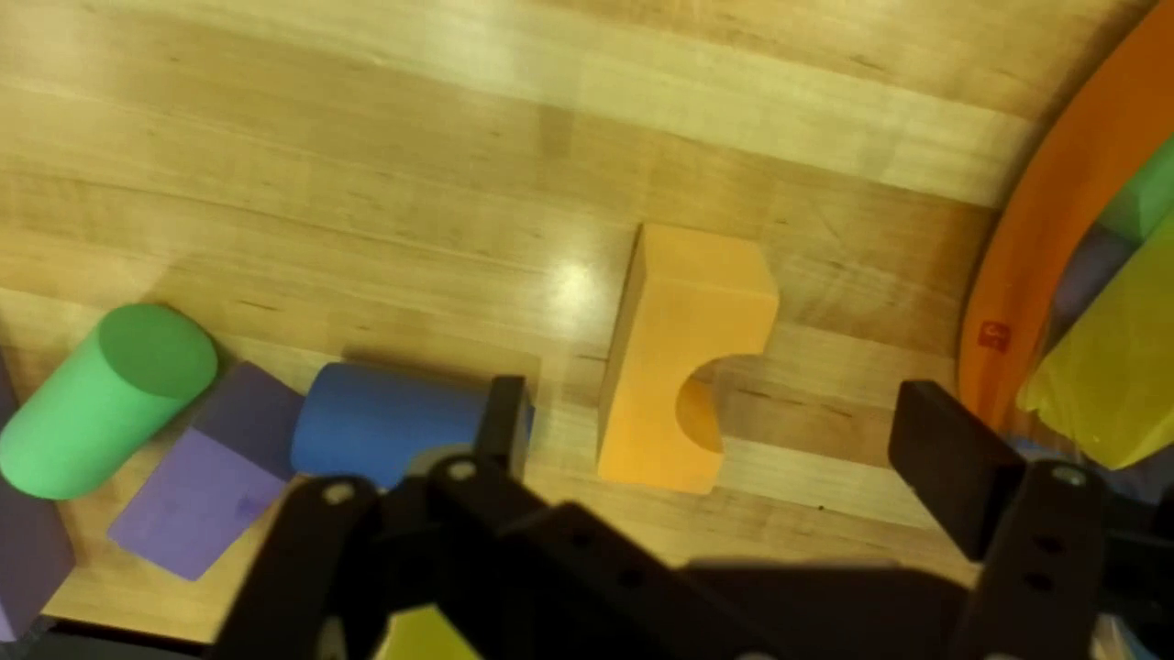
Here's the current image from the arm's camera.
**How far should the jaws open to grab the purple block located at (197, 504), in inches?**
~1.4 inches

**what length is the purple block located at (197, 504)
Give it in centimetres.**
~8.1 centimetres

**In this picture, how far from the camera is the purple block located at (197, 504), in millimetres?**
~233 millimetres

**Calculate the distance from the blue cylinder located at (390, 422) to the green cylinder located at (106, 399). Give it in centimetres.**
~8.7 centimetres

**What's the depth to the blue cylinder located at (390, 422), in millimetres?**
~216 millimetres

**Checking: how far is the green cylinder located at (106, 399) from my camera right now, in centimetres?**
~21.0 centimetres

